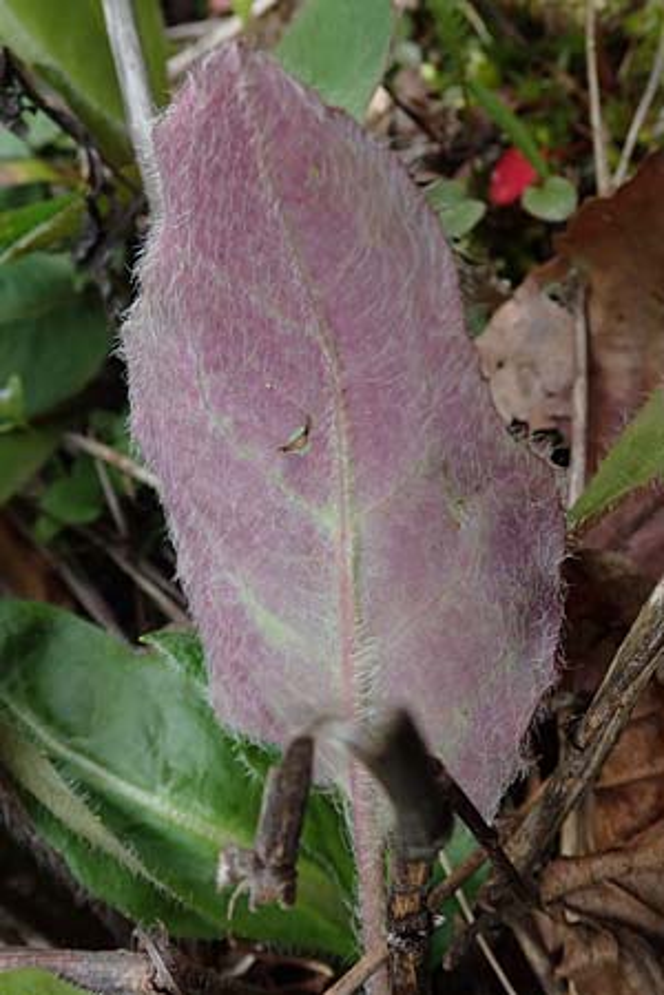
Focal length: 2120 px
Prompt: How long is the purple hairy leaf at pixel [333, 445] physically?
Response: 83 millimeters or so.

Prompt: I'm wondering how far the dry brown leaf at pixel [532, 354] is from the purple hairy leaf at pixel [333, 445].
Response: Around 75 millimeters, point to point.

